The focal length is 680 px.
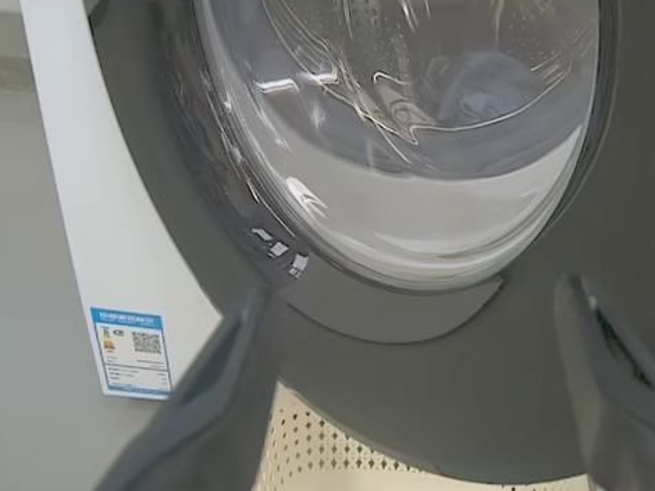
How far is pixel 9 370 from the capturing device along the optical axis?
2.493ft

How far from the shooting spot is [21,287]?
2.868 feet

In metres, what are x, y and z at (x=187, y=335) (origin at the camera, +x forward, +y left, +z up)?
(0.636, 0.122, -0.080)

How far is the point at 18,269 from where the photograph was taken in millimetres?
900

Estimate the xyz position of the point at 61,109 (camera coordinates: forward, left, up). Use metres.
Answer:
(0.529, 0.195, 0.102)

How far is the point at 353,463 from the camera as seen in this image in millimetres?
638

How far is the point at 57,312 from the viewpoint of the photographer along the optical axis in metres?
0.832

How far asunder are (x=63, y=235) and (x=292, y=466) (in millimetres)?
499

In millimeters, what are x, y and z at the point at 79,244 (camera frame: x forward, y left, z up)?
(599, 202, 2)

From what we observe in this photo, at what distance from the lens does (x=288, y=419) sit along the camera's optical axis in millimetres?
606

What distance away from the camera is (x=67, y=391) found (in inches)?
28.95

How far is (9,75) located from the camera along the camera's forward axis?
4.241 ft

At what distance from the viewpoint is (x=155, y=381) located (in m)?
0.679
